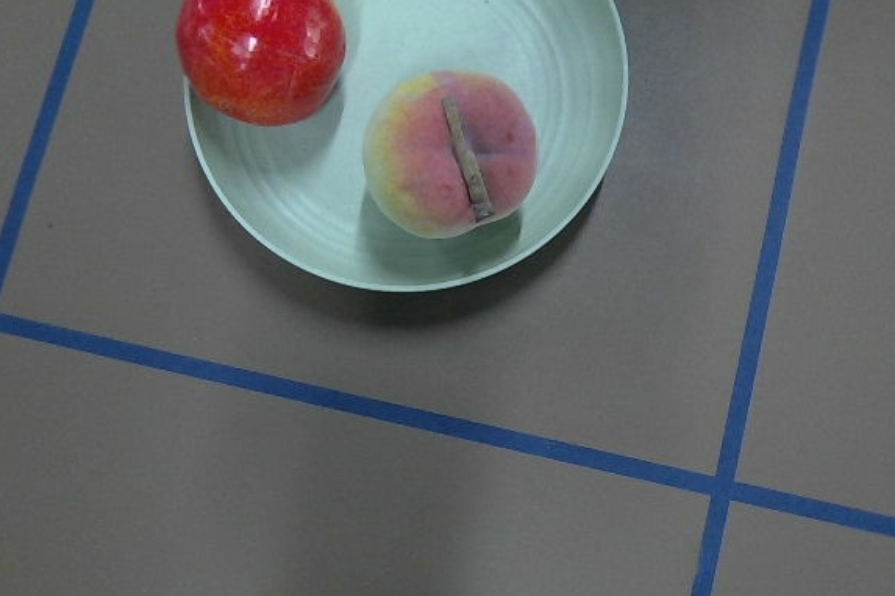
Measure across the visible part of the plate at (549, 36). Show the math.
Real size ≈ 21.6 cm
Edges: (191, 134), (619, 134)
Size in the image = 619 − 191 = 428 px
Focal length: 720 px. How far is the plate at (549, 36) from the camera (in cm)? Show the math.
Distance = focal length × real size ÷ size in the image = 720 × 21.6 ÷ 428 = 36.3 cm
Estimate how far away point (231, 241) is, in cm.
39.2
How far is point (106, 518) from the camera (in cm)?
37.7
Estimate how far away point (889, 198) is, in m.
0.394
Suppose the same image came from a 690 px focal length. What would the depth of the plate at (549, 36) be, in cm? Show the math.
Distance = focal length × real size ÷ size in the image = 690 × 21.6 ÷ 428 = 34.8 cm
